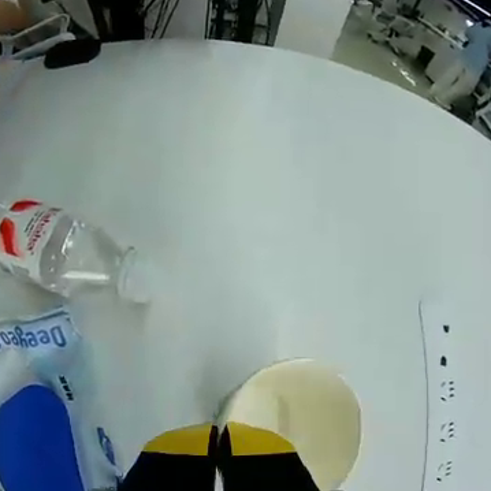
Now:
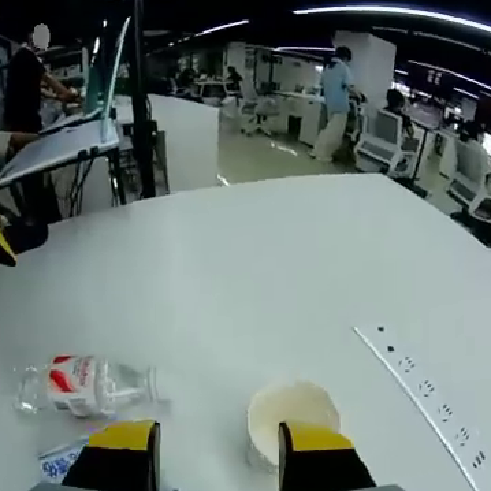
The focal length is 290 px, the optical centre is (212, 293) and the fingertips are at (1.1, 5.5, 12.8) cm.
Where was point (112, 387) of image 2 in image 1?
[78, 265]
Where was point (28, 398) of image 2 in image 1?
out of view
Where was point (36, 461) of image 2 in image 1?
out of view
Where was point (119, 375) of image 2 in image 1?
[95, 250]
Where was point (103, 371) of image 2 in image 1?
[62, 238]
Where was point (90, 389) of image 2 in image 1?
[37, 258]
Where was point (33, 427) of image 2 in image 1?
out of view
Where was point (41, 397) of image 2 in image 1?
out of view
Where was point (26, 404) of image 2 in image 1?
out of view
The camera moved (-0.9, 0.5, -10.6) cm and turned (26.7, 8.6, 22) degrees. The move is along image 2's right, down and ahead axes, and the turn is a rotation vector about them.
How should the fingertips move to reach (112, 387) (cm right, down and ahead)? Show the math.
Match in image 1: (78, 265)
Lens distortion: large, but it has little effect on this depth
Corrected for the turn = (78, 265) rotated by (-26.7, -8.6, -22) degrees = (29, 483)
Disparity in y = 483 - 387 = 96 px
Pixels from centre = 483 - 293 = 190 px
Depth = (focal length × move down - pixels from centre × move ahead) / disparity = (290 × 0.5 - 190 × (-10.6)) / 96 = (145 - (-2014)) / 96 = 2159 / 96 = 22.5 cm
Right of the camera ≈ -8.5 cm
Down from the camera ≈ 8.0 cm
From the fingertips = (right, down, depth) - fingertips = (-8.5, 8.0, 22.5) - (1.1, 5.5, 12.8) = (-9.6, 2.5, 9.7) cm
Would the fingertips close on that exact spot? no
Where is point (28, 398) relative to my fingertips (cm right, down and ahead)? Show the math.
Match in image 1: out of view, so can't triangulate
Depth by eye ≈ 23.2 cm
Right of the camera ≈ -18.5 cm
Down from the camera ≈ 10.6 cm
From the fingertips = (right, down, depth) - fingertips = (-18.5, 10.6, 23.2) - (1.1, 5.5, 12.8) = (-19.6, 5.1, 10.4) cm
Would the fingertips close on that exact spot? no
